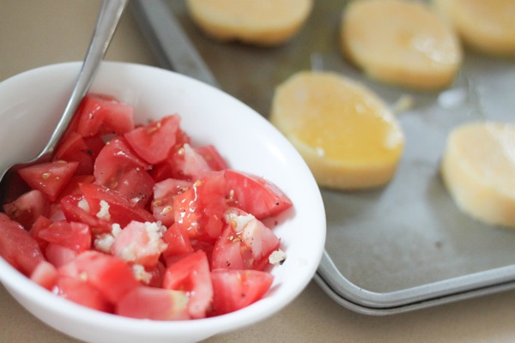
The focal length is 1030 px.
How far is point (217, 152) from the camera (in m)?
0.505
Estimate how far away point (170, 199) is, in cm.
46.8
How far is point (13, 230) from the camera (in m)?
0.428
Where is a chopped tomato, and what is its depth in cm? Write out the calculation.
Position in the image: (102, 273)
Edges: (69, 262), (136, 286)
Span in the image = √((136 - 69)² + (286 - 262)²) = 71 px
Actual span ≈ 2.8 cm
Distance from the camera = focal length · actual span / span in the image = 1030 · 2.8 / 71 = 40.6 cm
